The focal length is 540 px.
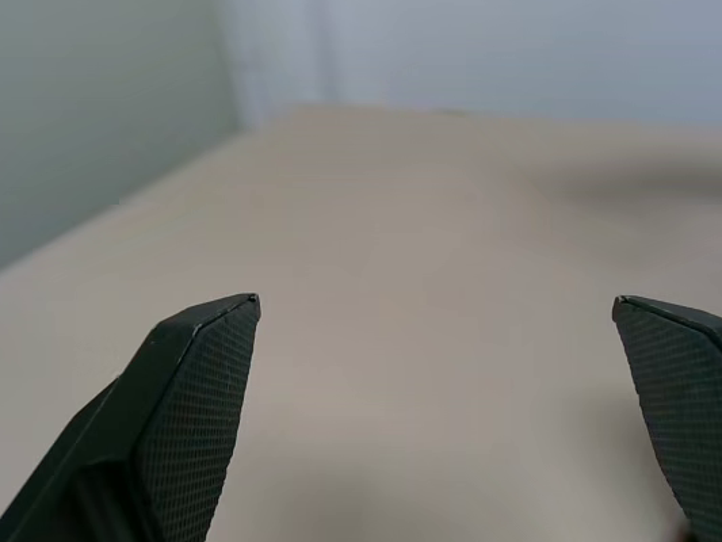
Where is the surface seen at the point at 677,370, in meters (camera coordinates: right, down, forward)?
(0.048, 0.015, 0.079)

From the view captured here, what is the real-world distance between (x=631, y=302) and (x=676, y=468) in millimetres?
29

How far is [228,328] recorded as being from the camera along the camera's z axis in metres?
0.086

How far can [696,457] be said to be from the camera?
0.243 feet

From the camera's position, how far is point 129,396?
6.4 centimetres

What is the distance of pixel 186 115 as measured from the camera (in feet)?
3.073

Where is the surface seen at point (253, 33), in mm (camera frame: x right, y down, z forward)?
(-196, -438, 980)

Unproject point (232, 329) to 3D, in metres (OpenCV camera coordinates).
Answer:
(-0.021, 0.010, 0.088)

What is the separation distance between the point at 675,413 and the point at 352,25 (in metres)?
0.934

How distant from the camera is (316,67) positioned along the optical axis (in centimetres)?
96.2

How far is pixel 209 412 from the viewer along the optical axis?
0.076 meters

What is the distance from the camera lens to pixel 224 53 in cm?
97.3

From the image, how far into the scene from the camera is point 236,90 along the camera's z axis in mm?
1027

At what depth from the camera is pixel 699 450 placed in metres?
0.073
